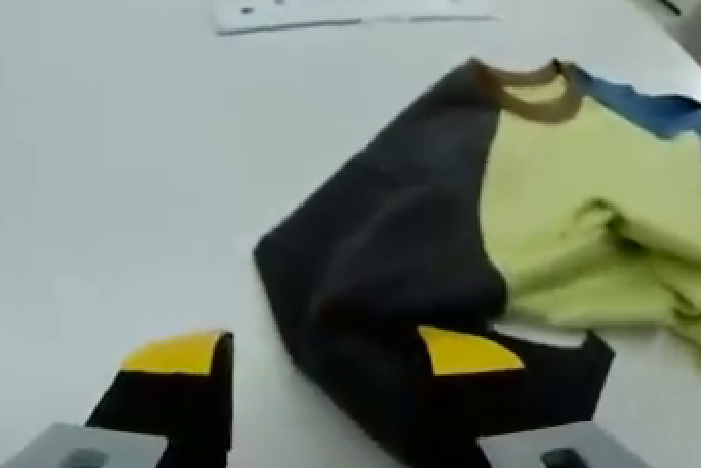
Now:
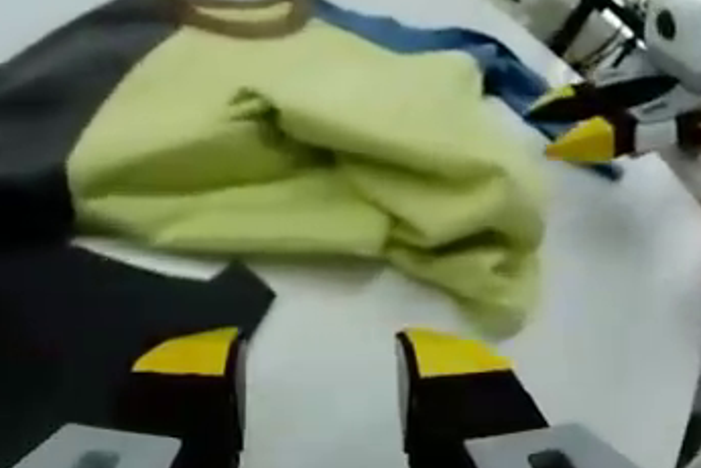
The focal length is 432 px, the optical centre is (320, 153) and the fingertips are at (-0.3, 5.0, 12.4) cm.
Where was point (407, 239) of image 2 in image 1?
[681, 309]
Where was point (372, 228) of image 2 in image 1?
[664, 303]
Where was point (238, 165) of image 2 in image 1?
[590, 259]
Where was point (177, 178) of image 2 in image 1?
[561, 274]
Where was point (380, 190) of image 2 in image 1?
[672, 275]
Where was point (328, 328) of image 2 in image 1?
[638, 377]
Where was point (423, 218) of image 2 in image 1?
[695, 296]
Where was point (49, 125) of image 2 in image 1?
[456, 227]
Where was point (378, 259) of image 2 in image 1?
[658, 321]
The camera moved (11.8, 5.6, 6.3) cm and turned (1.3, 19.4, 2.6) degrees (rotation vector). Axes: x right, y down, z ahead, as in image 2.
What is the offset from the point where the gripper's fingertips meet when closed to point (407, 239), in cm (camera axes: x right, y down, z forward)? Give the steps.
In image 1: (681, 309)
Lens distortion: too large to triangulate
Depth by eye ≈ 18.2 cm
Right of the camera ≈ 3.8 cm
Down from the camera ≈ 3.7 cm
Offset = (right, down, depth) − fingertips = (3.8, 3.7, 18.2) − (-0.3, 5.0, 12.4) = (4.1, -1.3, 5.8) cm
Between the fingers? no
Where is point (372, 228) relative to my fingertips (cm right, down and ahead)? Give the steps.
In image 1: (664, 303)
Lens distortion: too large to triangulate
Depth by eye ≈ 18.1 cm
Right of the camera = (x − centre x) × depth / focal length = (372 − 320) × 18.1 / 432 = 2.2 cm
Down from the camera = (y − centre y) × depth / focal length = (228 − 153) × 18.1 / 432 = 3.1 cm
Offset = (right, down, depth) − fingertips = (2.2, 3.1, 18.1) − (-0.3, 5.0, 12.4) = (2.5, -1.9, 5.7) cm
Between the fingers? no
